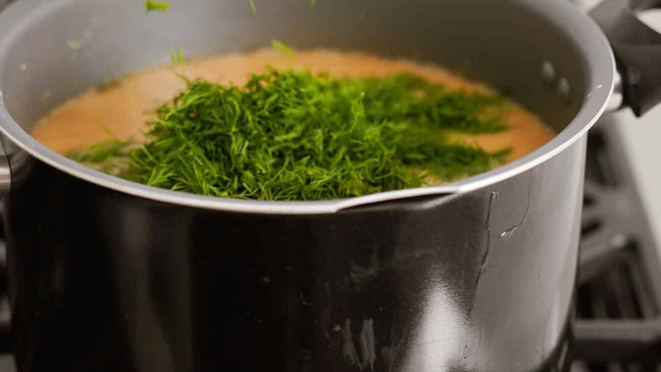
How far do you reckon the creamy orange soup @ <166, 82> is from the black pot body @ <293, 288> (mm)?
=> 240 millimeters
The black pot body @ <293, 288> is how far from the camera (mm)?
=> 592 millimeters
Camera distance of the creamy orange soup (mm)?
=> 818 millimeters
